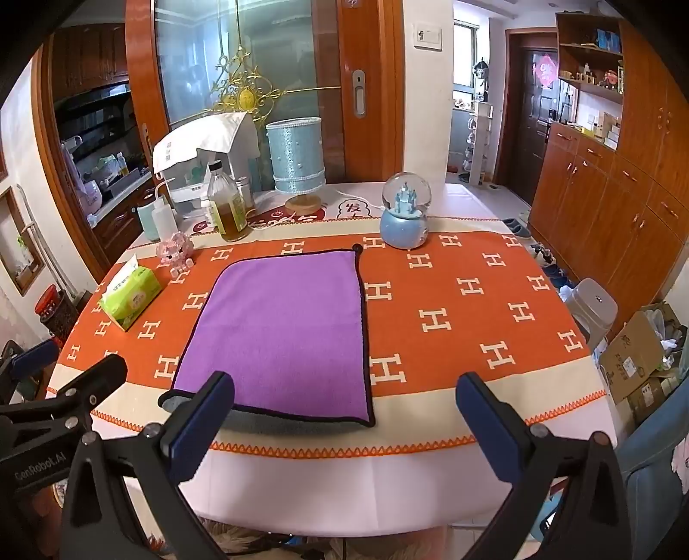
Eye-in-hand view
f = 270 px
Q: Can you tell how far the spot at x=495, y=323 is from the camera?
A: The distance between the lens and the spot at x=495, y=323 is 0.384 m.
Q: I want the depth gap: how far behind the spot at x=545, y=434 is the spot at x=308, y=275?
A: The depth of the spot at x=308, y=275 exceeds that of the spot at x=545, y=434 by 0.416 m.
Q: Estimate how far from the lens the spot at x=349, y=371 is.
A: From the viewpoint of this photo, the spot at x=349, y=371 is 0.340 m away.
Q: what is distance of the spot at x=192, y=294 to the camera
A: From the lens, the spot at x=192, y=294 is about 0.470 m away.
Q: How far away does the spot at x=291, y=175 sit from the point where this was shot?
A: The distance between the lens and the spot at x=291, y=175 is 0.577 m.
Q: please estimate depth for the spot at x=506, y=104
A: The range from the camera to the spot at x=506, y=104 is 2.016 m.
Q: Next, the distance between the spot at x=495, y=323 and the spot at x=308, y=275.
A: The 3D distance between the spot at x=495, y=323 and the spot at x=308, y=275 comes to 0.341 m.
